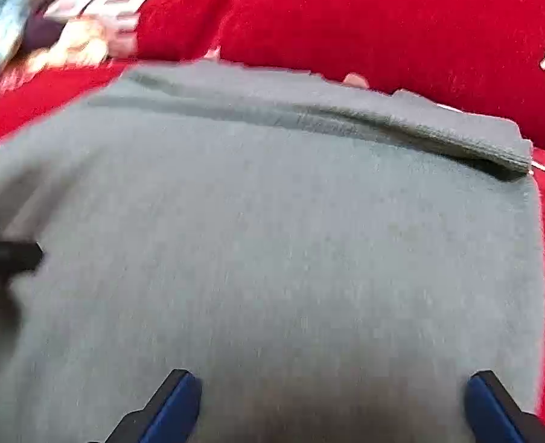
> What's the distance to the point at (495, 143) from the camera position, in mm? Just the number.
214
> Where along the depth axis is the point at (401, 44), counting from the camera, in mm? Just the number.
432
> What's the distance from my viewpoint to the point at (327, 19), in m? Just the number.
0.465
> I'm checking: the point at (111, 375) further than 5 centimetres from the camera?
Yes
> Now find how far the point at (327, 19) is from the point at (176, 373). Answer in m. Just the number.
0.502
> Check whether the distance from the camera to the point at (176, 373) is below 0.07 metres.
No
